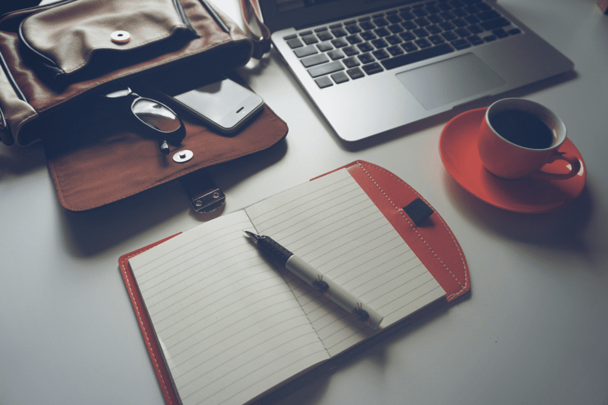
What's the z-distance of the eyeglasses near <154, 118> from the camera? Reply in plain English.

Along the camera's viewing axis, the eyeglasses near <154, 118> are 383 mm out.

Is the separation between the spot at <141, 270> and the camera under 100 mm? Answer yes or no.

No.

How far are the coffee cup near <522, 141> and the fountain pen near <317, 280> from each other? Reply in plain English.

In the real scene, the coffee cup near <522, 141> and the fountain pen near <317, 280> are separated by 205 mm, point to point.

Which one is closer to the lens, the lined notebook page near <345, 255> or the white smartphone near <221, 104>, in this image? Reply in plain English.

Comparing the lined notebook page near <345, 255> and the white smartphone near <221, 104>, the smaller distance from the camera belongs to the lined notebook page.

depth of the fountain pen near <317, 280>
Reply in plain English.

The distance between the camera and the fountain pen near <317, 280> comes out to 303 mm.

